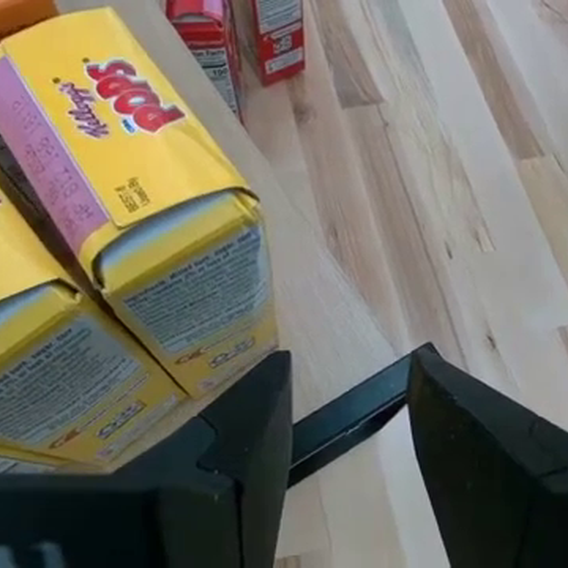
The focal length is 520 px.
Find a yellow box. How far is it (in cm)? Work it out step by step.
Location: (145, 196)
Endpoints: (69, 244), (212, 140)
Size in pixels = √((212 − 69)² + (244 − 140)²) = 177 px
Real size ≈ 3.7 cm
Distance = focal length × real size ÷ size in pixels = 520 × 3.7 ÷ 177 = 10.9 cm
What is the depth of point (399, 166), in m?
0.441
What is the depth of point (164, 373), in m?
0.166
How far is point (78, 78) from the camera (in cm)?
11.3
